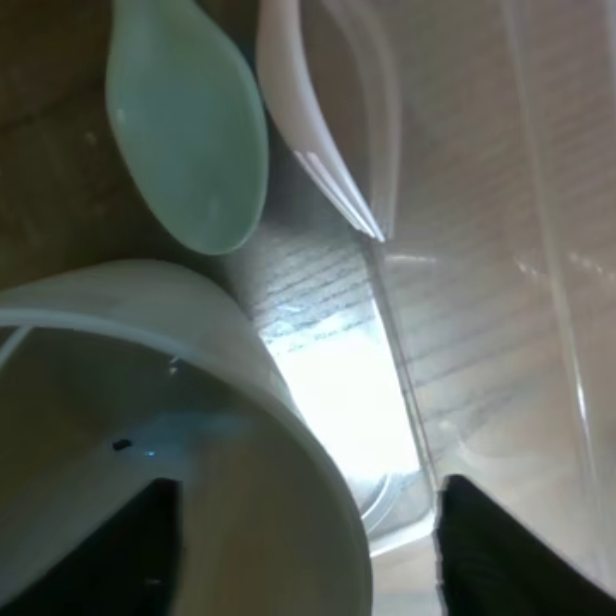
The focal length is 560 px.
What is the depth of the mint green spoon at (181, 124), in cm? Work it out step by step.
True size ≈ 3.2 cm
Edge pixels: (117, 137), (263, 108)
Size in pixels = √((263 - 117)² + (137 - 108)²) = 149 px
Depth = focal length × true size / size in pixels = 560 × 3.2 / 149 = 12.0 cm
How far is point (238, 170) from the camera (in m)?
0.126
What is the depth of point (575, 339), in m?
0.162
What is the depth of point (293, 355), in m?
0.152
